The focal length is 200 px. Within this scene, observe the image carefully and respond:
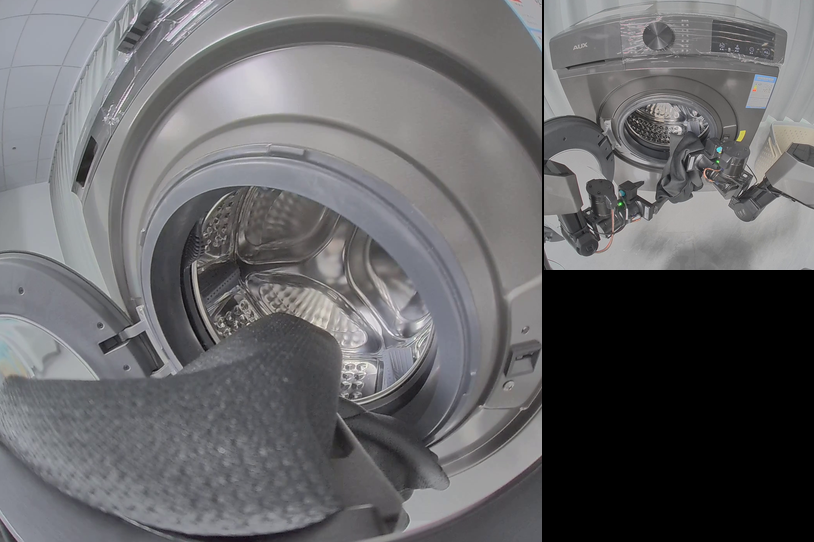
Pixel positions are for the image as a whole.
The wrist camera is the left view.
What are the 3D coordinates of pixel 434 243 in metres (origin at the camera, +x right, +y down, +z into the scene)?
(0.073, -0.013, 0.073)

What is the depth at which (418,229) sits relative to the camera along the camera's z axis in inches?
2.96

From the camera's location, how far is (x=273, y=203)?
0.443 meters

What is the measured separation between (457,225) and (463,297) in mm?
35

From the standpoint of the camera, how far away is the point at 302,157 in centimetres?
9.1

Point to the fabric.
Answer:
[187, 443]

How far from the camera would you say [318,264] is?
1.381ft

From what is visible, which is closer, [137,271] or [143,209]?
[143,209]

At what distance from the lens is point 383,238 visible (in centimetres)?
8.4

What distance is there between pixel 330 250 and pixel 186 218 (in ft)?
0.959

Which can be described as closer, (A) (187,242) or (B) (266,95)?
(B) (266,95)

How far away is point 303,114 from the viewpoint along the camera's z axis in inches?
3.34

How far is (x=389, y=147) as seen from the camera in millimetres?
72

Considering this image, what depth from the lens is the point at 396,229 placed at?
3.13 inches

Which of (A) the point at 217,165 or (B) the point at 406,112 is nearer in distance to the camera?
(B) the point at 406,112

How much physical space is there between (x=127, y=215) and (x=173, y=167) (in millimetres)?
106

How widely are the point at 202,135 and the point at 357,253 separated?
1.091 ft

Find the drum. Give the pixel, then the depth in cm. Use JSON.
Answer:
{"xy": [303, 271], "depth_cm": 44.7}

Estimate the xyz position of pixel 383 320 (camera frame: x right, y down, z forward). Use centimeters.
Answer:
(24.1, 10.6, 38.6)
